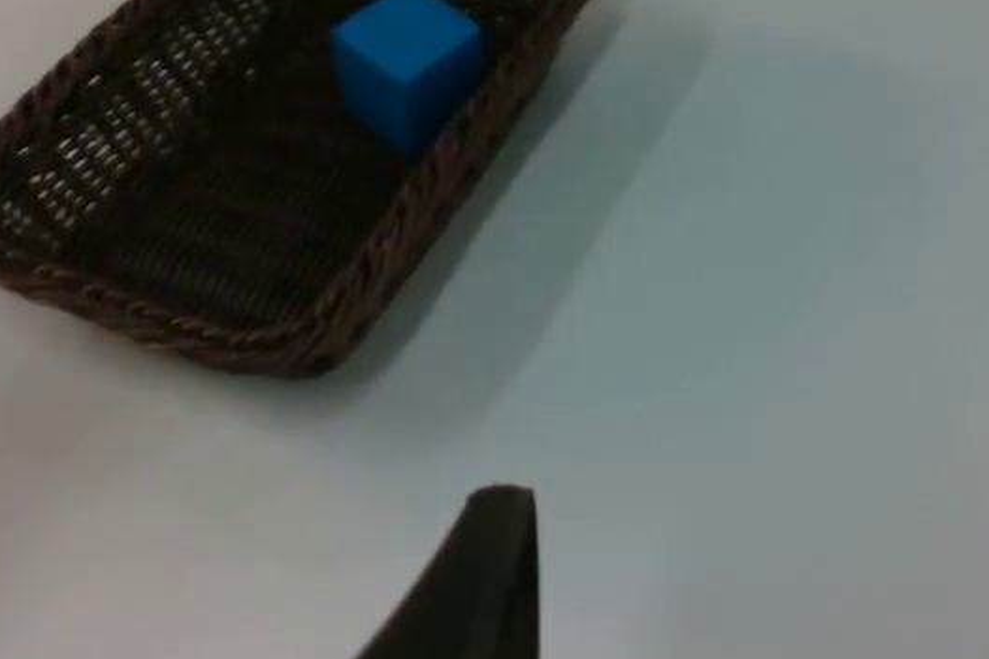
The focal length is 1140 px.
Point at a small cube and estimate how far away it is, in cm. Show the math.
Position in the image: (407, 51)
Endpoints: (356, 118), (449, 6)
Apparent span = sqrt((449 - 356)^2 + (118 - 6)^2) = 146 px
Physical span ≈ 7.1 cm
Distance = focal length * physical span / apparent span = 1140 * 7.1 / 146 = 55.4 cm
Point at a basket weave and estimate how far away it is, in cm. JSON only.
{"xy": [191, 194], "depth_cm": 53.7}
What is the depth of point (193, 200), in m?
0.535
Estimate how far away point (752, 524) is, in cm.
42.0
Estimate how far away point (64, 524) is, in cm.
43.7
